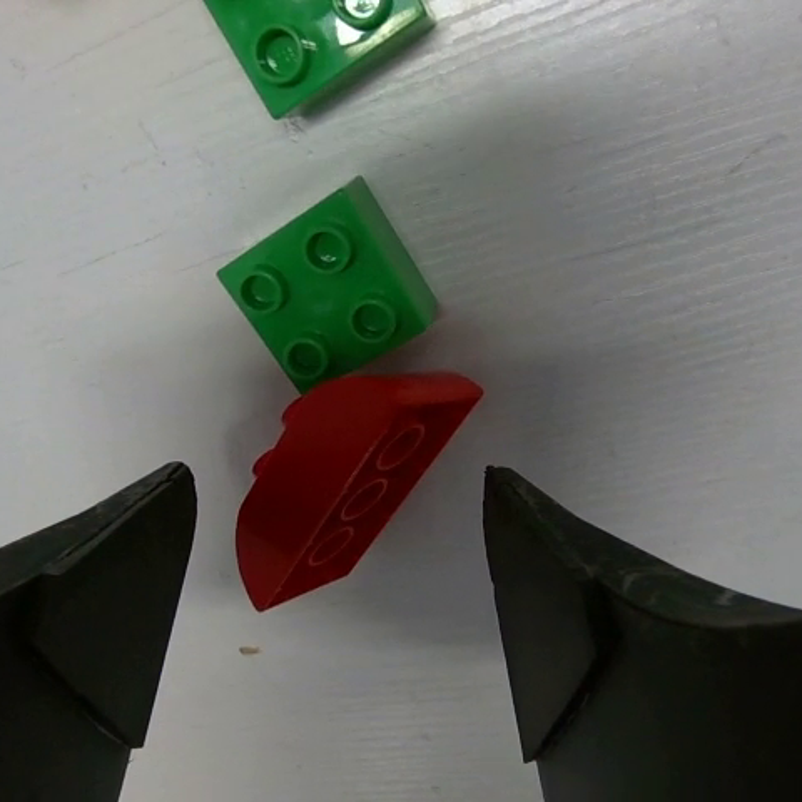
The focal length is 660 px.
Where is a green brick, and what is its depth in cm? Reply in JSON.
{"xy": [333, 293], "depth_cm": 12.8}
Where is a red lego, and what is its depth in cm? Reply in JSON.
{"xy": [363, 435], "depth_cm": 12.6}
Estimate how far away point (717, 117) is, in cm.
12.0
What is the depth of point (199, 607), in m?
0.20
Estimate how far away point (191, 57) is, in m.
0.13
